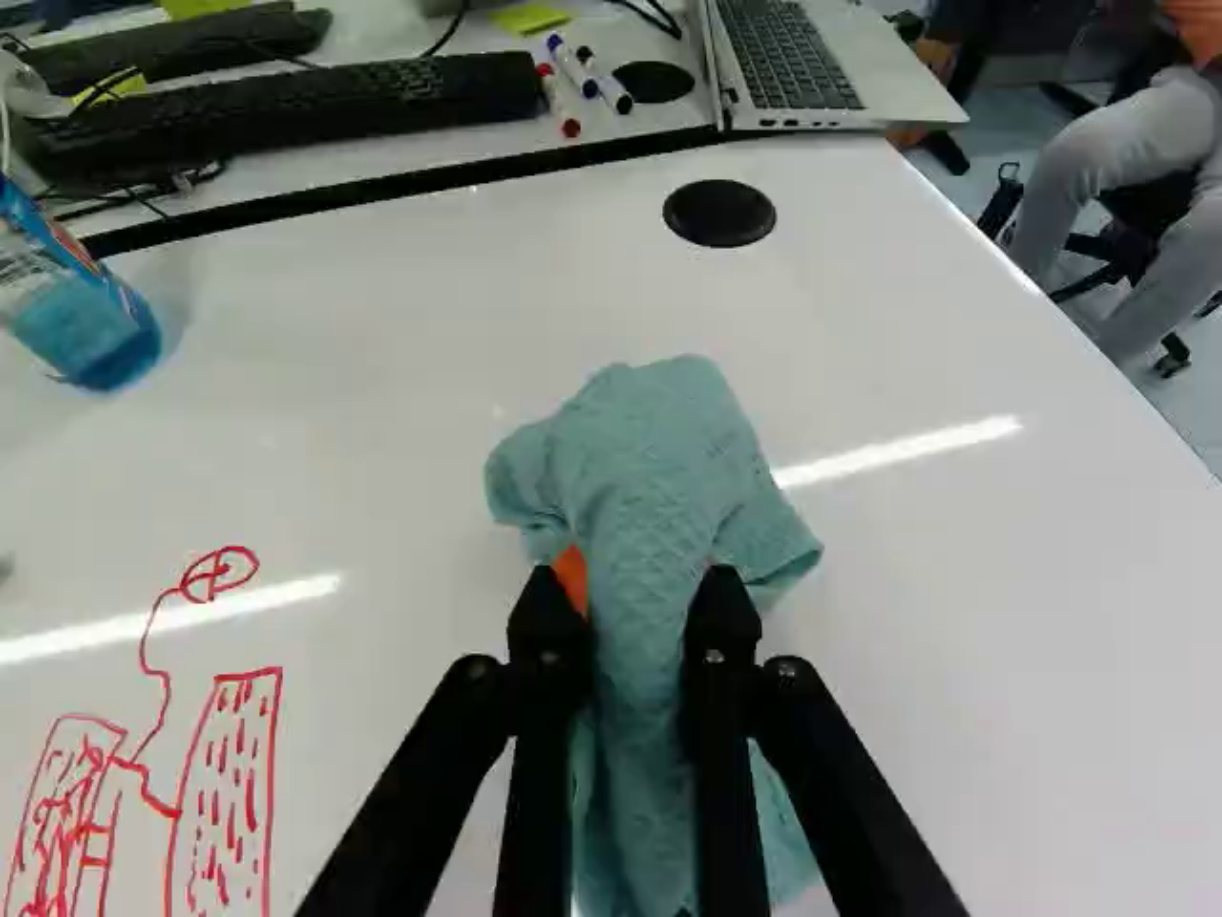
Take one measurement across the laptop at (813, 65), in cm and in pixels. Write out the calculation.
Actual span ≈ 22.5 cm
Edge pixels: (707, 65), (923, 65)
Span in pixels = 923 - 707 = 216 px
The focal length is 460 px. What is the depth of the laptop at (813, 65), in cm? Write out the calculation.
Depth = focal length × actual span / span in pixels = 460 × 22.5 / 216 = 47.9 cm
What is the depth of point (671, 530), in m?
0.122
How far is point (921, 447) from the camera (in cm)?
26.1
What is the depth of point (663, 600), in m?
0.116
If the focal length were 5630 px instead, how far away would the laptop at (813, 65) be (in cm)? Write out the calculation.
Depth = focal length × actual span / span in pixels = 5630 × 22.5 / 216 = 586.5 cm
